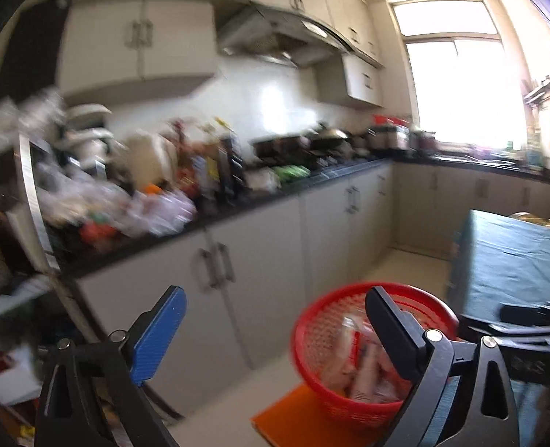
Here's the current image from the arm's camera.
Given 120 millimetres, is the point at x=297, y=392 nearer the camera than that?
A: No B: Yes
A
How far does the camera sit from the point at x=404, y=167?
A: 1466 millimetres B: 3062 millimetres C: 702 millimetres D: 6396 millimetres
A
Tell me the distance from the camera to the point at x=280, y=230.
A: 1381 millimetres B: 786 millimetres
B
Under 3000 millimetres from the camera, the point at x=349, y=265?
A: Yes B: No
A
